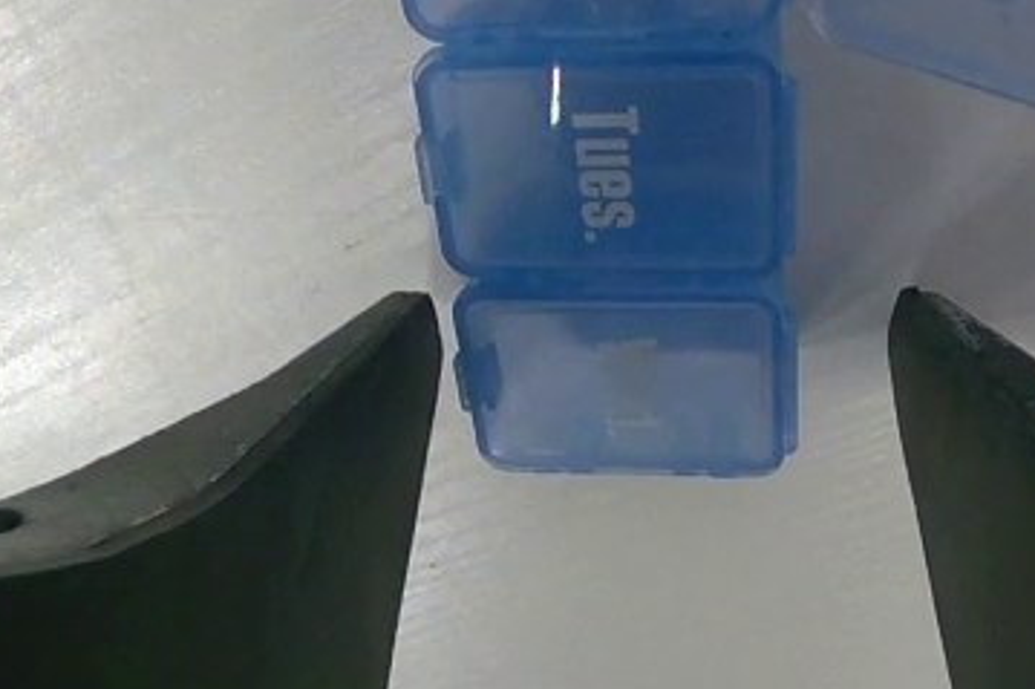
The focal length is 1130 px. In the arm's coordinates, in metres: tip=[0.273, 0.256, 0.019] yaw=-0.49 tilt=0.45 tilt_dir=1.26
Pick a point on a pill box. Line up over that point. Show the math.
Pill box: pixel (615, 211)
Where the gripper would land: (661, 316)
Error right in the picture ≈ -0.002 m
Error up in the picture ≈ 0.024 m
Picture right, in the arm's axes = (cos(yaw), sin(yaw)) = (cos(-0.49), sin(-0.49)) = (0.882, -0.471)
Picture up, in the arm's axes = (-sin(yaw), cos(yaw)) = (0.471, 0.882)
Move = error right × picture right + error up × picture up = -0.002 × (0.882, -0.471) + 0.024 × (0.471, 0.882) = (0.010, 0.022) m
New position = tip + move = (0.273, 0.256) + (0.010, 0.022) = (0.283, 0.278) m
Distance to move = √(0.010² + 0.022²) = 0.024 m
Lined up before the move (within 0.02 m)? 0.024 ≥ 0.02, so no
